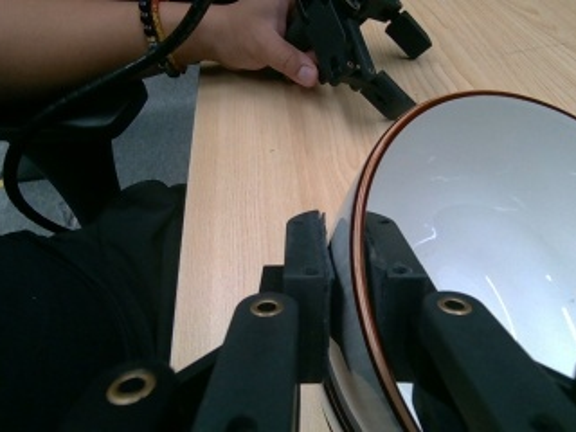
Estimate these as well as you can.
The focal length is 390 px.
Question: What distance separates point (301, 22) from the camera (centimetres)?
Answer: 31.3cm

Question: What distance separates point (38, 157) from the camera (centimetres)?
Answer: 40.4cm

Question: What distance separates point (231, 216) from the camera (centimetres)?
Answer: 27.2cm

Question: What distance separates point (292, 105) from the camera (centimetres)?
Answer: 34.2cm

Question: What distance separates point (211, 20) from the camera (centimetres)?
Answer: 33.6cm

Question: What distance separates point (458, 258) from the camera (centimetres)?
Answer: 16.9cm

